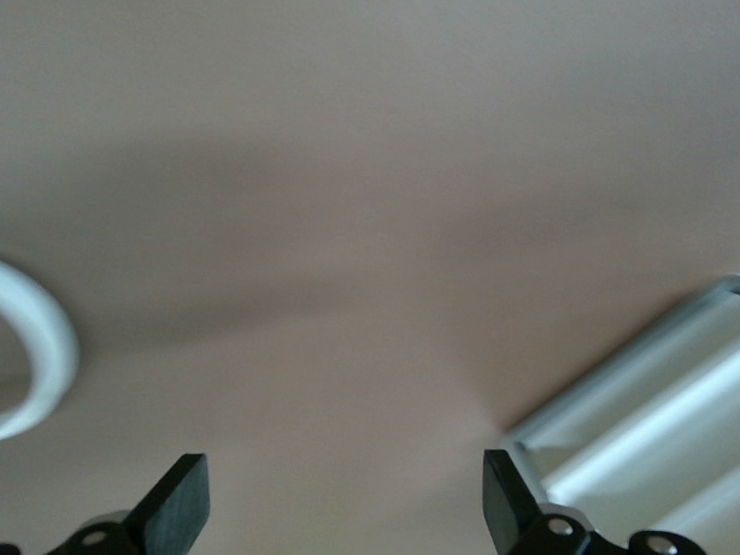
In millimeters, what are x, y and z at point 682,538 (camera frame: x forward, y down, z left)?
(94, 54, -64)

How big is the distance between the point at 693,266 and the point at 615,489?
21.9 cm

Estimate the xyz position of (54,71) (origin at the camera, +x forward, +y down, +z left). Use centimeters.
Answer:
(29.7, -13.0, 19.8)

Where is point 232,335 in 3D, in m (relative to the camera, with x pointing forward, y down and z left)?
(0.389, 0.048, 0.114)

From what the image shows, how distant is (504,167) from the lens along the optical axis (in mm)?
366

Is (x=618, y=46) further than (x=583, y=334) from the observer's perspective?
No

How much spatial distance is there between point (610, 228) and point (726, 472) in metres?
0.211

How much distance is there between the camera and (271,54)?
1.020ft

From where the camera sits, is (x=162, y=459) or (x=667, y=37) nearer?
(x=667, y=37)

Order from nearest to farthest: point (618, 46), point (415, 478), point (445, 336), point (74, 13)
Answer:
point (74, 13) → point (618, 46) → point (445, 336) → point (415, 478)

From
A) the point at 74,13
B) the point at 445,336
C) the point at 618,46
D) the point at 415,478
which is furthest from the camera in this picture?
the point at 415,478

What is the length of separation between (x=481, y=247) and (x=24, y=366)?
0.382 meters

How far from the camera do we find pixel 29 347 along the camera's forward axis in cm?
36.7

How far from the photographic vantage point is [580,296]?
0.426 m

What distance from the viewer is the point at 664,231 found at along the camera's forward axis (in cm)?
41.2

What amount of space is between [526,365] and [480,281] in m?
0.110

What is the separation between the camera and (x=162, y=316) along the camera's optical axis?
373 mm

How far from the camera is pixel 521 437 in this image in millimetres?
471

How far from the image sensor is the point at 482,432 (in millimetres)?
476

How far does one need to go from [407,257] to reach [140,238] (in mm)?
204

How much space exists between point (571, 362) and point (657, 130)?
0.223m

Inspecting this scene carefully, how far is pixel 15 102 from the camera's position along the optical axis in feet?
0.987

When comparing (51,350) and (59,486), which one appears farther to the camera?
(59,486)
